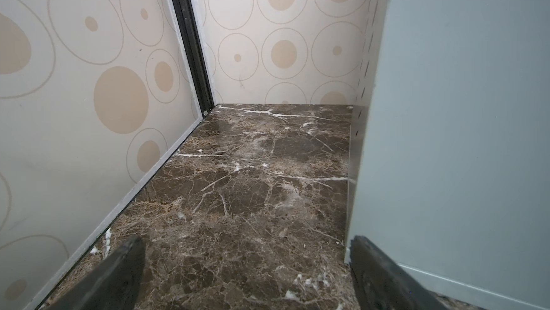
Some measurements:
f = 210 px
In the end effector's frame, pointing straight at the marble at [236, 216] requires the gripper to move down.
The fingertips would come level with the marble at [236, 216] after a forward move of 0.119 m.
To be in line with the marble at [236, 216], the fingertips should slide 0.011 m to the left.
